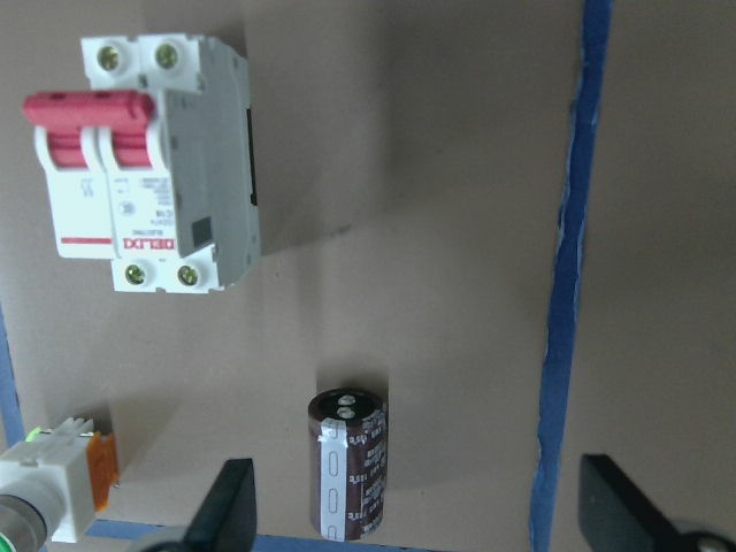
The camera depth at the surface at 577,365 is 207 mm.
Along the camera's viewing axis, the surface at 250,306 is 215 mm out.
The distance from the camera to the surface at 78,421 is 237 mm.
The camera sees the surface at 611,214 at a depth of 190 mm.
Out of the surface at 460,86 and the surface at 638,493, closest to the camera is the surface at 638,493.
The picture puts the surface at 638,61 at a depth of 177 mm.
